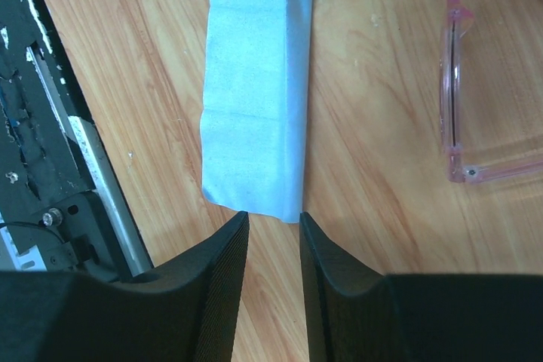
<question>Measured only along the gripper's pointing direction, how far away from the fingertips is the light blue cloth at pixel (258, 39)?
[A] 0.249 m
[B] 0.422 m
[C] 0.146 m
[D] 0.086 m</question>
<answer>[D] 0.086 m</answer>
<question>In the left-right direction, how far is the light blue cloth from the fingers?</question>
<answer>left by 0.009 m</answer>
